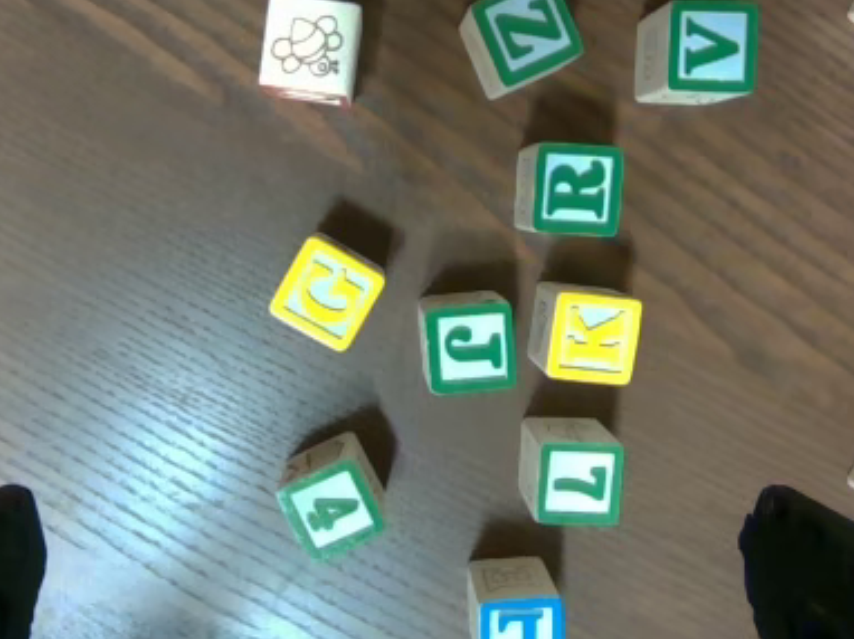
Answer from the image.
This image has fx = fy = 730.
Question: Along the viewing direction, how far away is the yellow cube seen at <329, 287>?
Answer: roughly 24.6cm

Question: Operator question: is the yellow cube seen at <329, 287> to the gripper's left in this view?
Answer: yes

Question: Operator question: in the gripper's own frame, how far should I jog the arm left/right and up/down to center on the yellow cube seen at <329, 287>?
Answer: 1.9cm to the left, 4.0cm down

